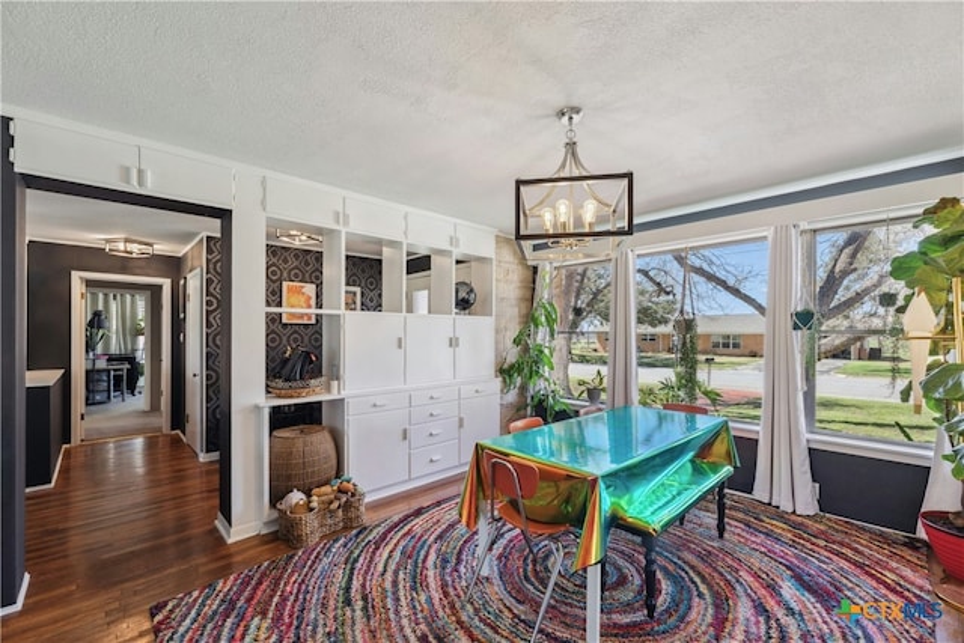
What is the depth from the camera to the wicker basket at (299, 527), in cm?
270.1
